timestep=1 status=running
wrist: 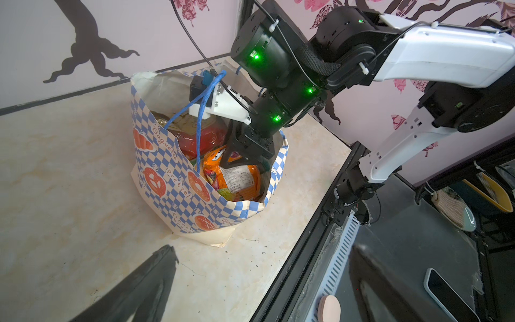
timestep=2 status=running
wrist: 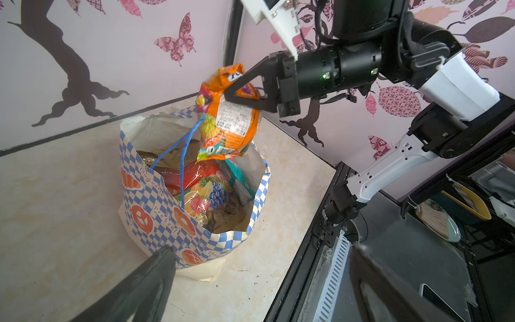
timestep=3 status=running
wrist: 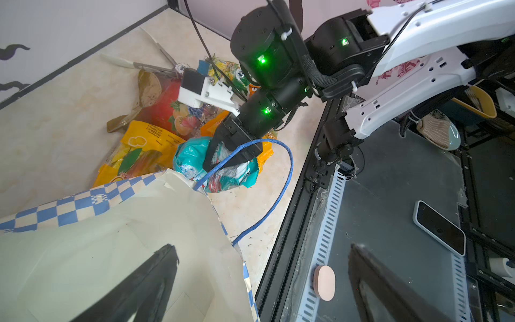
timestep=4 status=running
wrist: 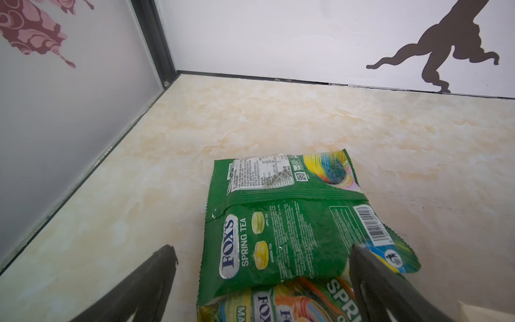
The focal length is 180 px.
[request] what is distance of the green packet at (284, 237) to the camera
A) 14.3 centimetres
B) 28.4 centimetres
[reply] A
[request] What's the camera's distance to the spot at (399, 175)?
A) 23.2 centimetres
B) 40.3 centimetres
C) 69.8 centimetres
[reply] A
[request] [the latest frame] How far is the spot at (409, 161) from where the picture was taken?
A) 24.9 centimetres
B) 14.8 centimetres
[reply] A
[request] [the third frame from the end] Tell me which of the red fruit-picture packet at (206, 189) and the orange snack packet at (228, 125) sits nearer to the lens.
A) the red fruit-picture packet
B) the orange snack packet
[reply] B
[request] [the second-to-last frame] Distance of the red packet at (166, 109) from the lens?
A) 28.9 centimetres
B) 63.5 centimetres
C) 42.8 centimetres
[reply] C
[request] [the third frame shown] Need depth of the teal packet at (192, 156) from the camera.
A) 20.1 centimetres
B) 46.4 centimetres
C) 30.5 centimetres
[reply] C
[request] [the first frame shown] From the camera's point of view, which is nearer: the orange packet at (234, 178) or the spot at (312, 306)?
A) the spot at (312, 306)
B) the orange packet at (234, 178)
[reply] B
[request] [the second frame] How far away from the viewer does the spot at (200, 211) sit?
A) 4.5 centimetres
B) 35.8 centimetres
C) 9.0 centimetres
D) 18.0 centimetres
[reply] B
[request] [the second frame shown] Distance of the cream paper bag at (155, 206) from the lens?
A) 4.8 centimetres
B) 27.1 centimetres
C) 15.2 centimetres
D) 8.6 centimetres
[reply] B
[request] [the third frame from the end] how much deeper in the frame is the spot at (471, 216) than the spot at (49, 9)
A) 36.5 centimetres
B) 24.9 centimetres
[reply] A
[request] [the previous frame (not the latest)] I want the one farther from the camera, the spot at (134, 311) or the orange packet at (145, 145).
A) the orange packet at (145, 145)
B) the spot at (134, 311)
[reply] A
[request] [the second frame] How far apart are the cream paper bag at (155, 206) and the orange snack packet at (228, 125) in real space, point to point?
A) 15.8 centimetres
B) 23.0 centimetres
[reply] A
